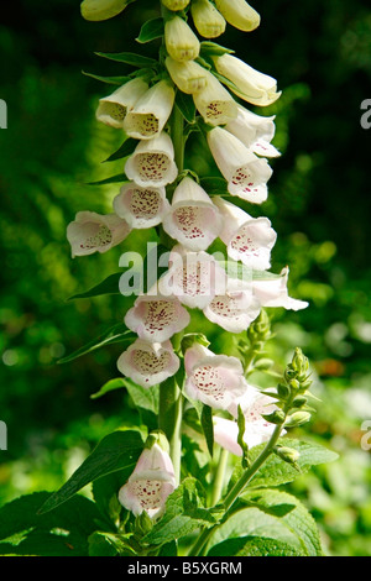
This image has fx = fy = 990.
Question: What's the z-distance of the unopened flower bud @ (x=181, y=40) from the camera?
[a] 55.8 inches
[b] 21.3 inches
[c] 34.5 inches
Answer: b

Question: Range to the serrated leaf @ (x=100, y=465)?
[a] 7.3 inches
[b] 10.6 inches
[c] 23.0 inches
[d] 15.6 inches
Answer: c

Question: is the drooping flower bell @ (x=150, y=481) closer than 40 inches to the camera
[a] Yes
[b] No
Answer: a

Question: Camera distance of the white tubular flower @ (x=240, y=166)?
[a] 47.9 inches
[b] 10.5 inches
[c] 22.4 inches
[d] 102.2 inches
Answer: c

